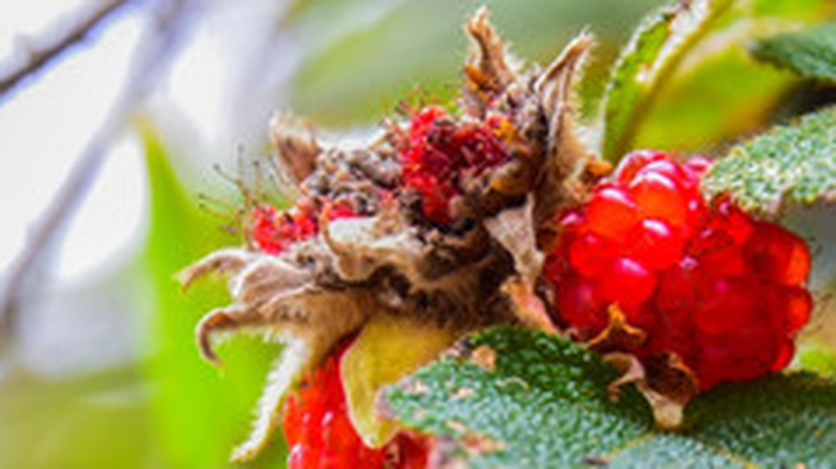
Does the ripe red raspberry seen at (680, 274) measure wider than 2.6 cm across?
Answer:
no
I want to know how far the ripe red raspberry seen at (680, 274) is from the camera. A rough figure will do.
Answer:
14 cm
